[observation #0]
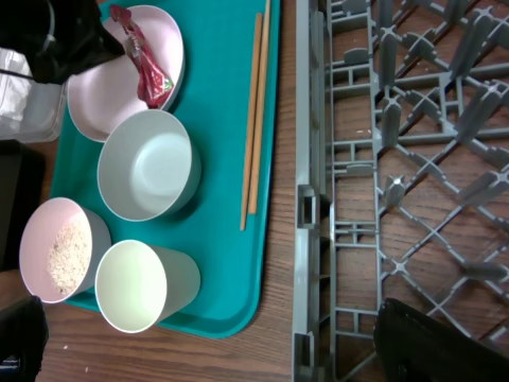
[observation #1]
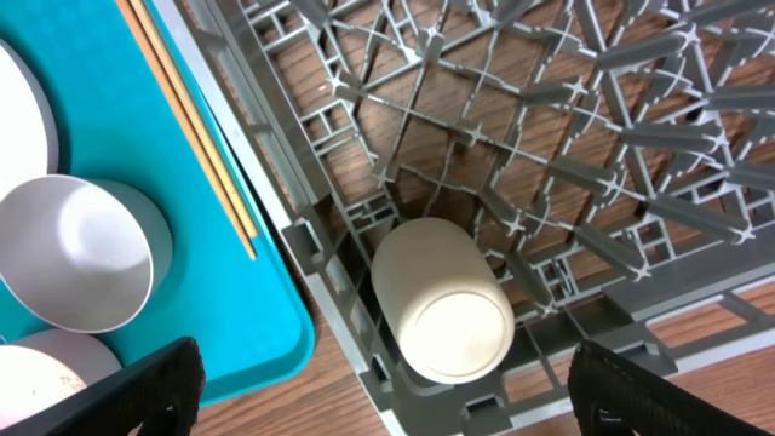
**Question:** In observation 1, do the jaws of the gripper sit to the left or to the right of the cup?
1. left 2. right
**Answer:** 2.

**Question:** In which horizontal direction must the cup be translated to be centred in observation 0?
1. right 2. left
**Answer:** 1.

